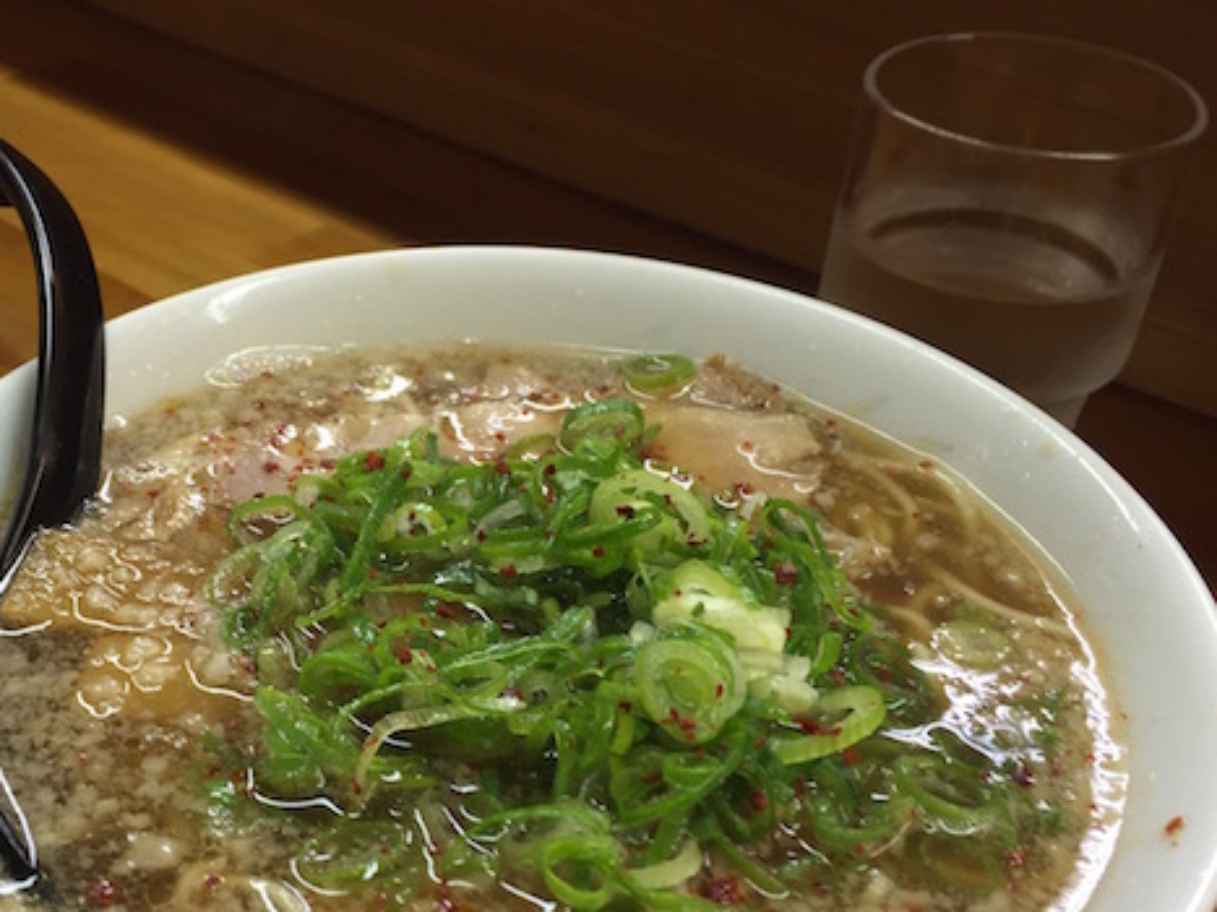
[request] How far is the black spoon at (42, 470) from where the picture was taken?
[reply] 37.9 cm
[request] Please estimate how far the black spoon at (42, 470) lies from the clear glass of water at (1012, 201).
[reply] 20.0 cm
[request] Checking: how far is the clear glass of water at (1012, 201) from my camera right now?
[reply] 44.0 cm
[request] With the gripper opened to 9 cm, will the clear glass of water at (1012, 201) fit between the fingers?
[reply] yes
